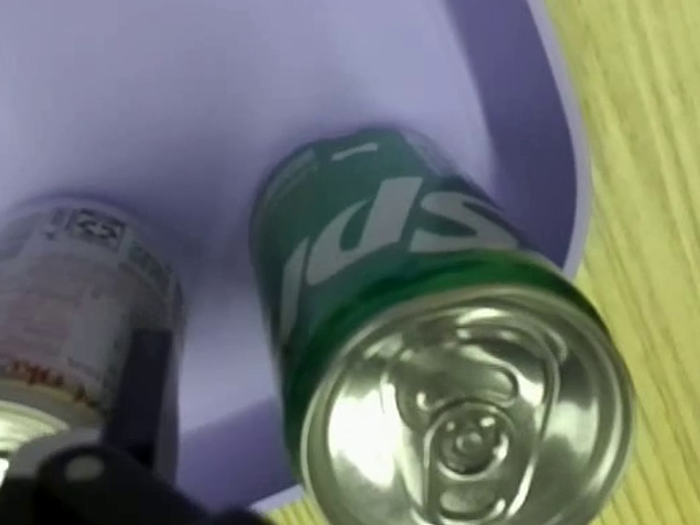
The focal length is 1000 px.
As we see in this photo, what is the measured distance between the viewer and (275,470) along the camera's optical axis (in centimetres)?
26.4

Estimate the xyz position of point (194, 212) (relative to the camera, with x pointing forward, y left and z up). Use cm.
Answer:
(25.3, 4.0, 1.3)

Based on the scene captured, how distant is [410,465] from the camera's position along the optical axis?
0.526 ft

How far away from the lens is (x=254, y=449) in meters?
0.268

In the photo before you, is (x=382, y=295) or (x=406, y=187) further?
(x=406, y=187)

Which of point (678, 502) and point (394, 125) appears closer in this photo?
point (394, 125)

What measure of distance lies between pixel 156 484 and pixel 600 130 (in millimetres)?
181

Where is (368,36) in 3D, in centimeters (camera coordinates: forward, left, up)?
(24.4, -0.4, 5.5)

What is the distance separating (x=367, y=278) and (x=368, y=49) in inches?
3.63

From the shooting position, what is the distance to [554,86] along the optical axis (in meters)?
0.227

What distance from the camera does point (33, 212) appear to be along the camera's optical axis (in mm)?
239

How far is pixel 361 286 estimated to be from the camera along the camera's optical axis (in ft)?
0.554

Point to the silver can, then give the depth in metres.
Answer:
[17,337], 0.172 metres

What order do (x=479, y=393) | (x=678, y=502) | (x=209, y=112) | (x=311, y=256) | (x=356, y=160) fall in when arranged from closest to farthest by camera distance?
1. (x=479, y=393)
2. (x=311, y=256)
3. (x=356, y=160)
4. (x=209, y=112)
5. (x=678, y=502)

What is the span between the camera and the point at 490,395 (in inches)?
6.31

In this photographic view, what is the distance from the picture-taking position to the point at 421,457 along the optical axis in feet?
0.526

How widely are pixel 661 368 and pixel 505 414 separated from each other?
0.137 meters
